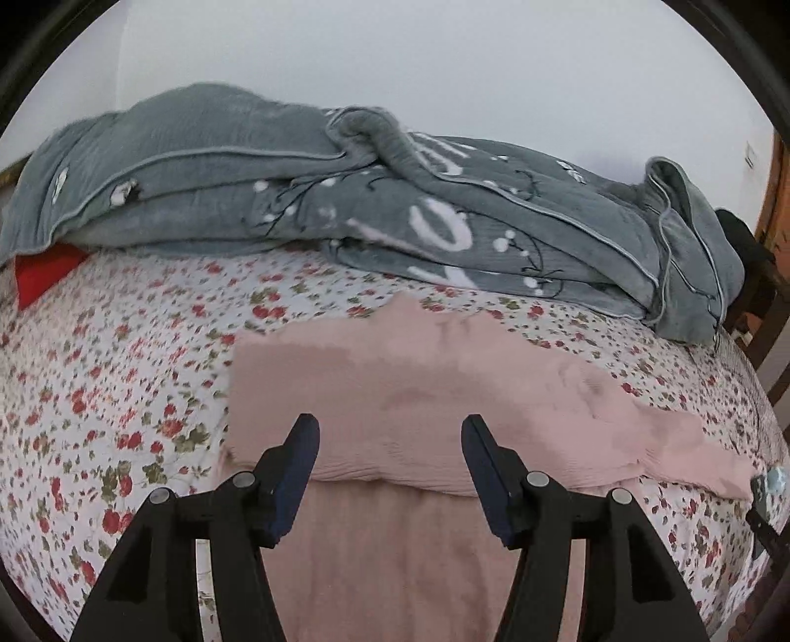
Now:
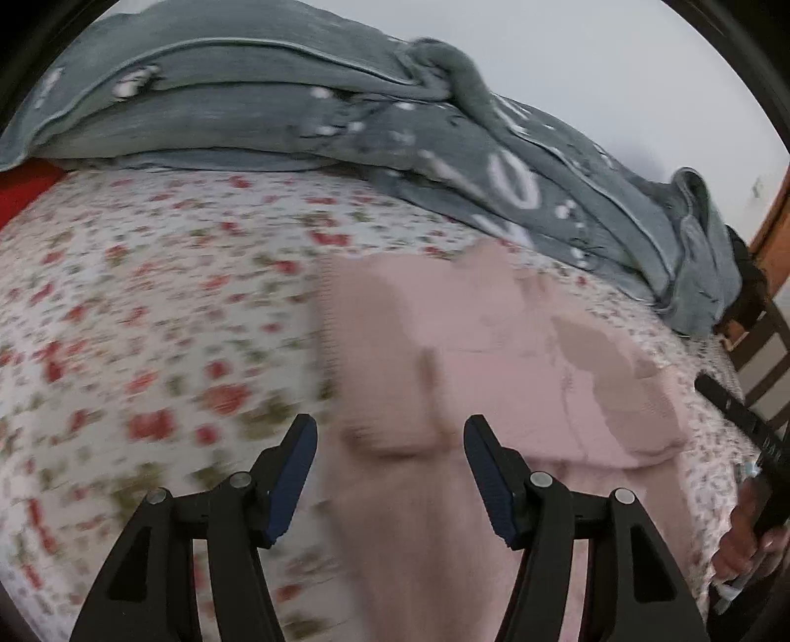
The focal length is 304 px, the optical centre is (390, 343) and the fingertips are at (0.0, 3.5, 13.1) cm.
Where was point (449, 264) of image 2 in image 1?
[365, 321]
